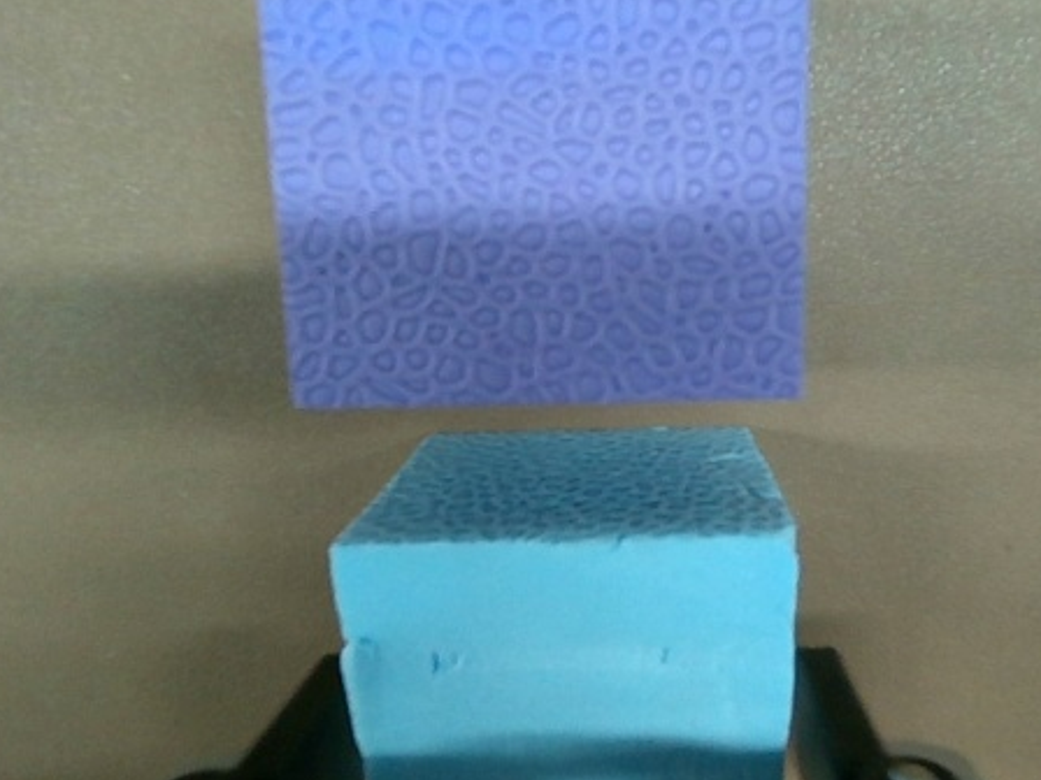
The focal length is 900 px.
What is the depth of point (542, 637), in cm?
11.7
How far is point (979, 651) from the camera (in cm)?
16.6
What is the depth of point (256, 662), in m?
0.165
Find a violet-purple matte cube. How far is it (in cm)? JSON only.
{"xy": [528, 133], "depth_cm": 9.0}
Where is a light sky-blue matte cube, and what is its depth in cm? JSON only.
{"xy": [565, 620], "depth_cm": 11.6}
